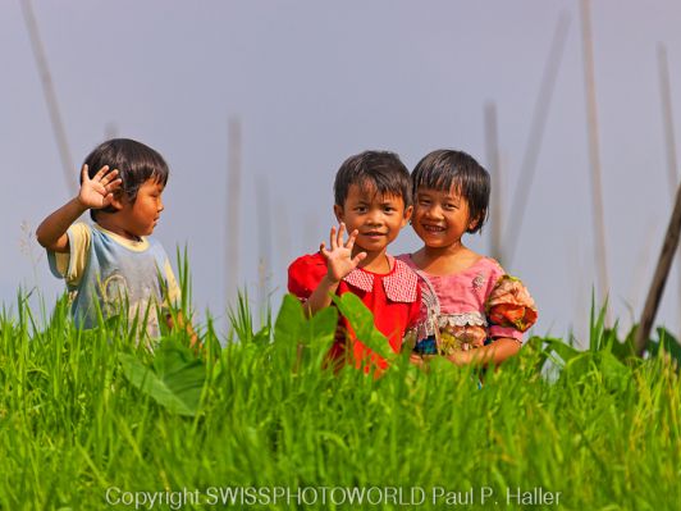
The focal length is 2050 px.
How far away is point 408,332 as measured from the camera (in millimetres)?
5430

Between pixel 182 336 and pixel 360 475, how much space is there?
1.12 m

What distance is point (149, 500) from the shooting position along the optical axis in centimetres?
419

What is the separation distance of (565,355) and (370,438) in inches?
48.8

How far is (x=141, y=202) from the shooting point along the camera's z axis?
568 centimetres

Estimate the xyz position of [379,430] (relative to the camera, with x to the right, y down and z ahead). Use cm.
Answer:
(8, 37, 429)

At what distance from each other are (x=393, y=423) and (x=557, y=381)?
1233 mm

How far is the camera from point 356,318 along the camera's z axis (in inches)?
191

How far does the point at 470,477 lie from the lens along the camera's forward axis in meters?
4.27

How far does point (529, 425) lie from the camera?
4.56 m

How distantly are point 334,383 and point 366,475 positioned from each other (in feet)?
2.07

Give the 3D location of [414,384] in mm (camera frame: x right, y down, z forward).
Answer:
(170, 299, 4743)

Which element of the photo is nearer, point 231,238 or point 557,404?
point 557,404

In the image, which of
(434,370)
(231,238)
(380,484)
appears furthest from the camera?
(231,238)

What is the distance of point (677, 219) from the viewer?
6457 millimetres

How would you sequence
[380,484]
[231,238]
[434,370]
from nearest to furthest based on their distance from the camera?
[380,484] < [434,370] < [231,238]

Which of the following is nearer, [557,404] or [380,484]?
[380,484]

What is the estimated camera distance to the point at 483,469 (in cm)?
431

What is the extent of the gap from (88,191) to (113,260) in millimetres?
280

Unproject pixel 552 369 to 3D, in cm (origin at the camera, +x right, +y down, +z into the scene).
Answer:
(57, 31, 551)

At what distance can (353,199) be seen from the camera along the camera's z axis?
5.05 m

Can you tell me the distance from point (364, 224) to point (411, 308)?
383mm
